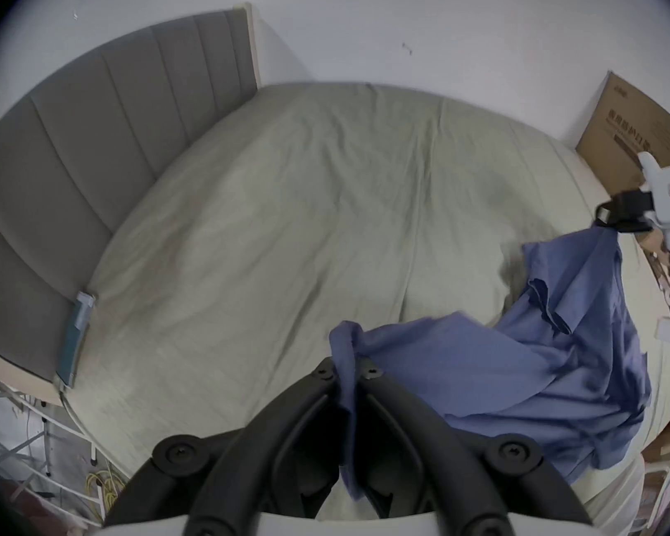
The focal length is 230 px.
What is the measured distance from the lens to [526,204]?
35.1 centimetres

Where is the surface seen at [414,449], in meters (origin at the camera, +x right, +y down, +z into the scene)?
(0.021, 0.049, 0.048)

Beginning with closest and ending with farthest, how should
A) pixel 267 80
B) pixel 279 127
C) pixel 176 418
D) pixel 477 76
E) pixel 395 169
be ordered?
pixel 176 418 < pixel 395 169 < pixel 279 127 < pixel 477 76 < pixel 267 80

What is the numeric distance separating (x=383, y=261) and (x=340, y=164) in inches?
8.29

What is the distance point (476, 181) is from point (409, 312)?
0.31 m

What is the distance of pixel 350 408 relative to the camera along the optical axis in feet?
0.28

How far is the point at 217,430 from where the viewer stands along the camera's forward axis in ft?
0.60

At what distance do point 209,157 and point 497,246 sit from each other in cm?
58.1

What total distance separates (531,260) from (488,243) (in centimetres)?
7.1

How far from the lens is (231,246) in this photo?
303 millimetres

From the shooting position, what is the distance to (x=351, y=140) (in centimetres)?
44.1

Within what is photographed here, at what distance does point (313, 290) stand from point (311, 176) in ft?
0.69

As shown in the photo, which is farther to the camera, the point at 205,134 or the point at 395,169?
the point at 205,134

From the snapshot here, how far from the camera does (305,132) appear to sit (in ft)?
1.53

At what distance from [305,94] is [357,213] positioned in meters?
0.59

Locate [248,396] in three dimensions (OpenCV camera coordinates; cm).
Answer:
(-8.9, 13.0, 20.5)

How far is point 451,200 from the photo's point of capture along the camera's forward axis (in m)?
0.34

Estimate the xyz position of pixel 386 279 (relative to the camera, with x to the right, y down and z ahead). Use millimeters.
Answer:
(61, 14, 273)

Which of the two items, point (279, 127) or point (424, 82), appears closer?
point (279, 127)

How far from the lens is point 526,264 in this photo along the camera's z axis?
272 mm

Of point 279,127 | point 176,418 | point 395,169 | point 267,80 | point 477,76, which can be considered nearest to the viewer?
point 176,418

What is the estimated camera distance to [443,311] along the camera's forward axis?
25.0 centimetres

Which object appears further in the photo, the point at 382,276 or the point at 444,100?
the point at 444,100
